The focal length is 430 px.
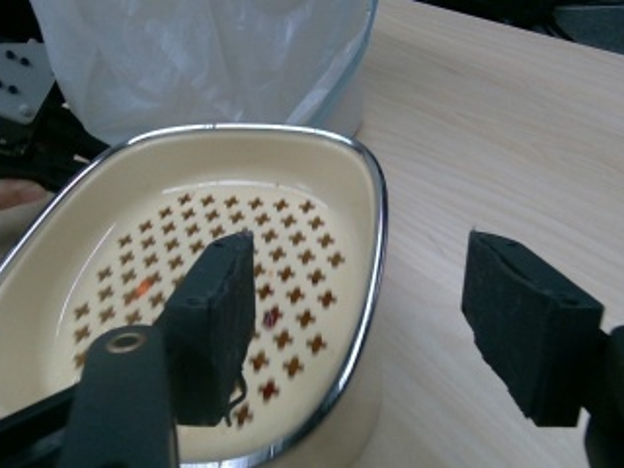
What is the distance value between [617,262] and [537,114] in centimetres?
16.2

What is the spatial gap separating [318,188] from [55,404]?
0.140 m

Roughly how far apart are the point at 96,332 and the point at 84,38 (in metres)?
0.159

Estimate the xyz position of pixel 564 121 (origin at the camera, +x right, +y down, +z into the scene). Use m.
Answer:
(0.217, -0.096, 0.356)

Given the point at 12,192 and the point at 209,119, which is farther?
the point at 12,192

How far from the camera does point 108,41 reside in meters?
0.225

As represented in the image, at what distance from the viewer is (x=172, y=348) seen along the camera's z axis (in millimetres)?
73

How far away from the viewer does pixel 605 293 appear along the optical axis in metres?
0.253

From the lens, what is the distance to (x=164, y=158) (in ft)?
0.658

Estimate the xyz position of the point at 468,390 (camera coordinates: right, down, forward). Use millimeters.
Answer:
(86, 86, 230)

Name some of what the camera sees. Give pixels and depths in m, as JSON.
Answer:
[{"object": "basket", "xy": [379, 225], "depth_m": 0.149}]

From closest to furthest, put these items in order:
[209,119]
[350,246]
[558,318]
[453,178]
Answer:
[558,318]
[350,246]
[209,119]
[453,178]

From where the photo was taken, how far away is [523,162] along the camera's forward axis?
0.333 metres

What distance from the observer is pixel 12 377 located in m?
0.148

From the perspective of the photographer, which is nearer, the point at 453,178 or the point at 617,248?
the point at 617,248

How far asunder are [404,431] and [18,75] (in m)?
0.292

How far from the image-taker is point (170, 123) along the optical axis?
261mm

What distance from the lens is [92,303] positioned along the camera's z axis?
177 mm
